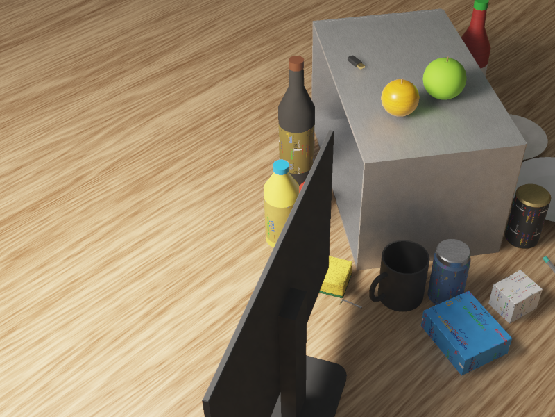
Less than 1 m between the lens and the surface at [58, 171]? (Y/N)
N
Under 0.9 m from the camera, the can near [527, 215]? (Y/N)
N
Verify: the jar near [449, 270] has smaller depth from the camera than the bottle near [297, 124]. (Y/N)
Y
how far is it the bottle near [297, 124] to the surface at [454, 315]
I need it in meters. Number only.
0.5
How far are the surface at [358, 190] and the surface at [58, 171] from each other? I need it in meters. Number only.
0.7
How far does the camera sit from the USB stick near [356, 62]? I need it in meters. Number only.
1.5
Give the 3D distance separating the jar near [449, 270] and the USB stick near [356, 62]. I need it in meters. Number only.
0.5
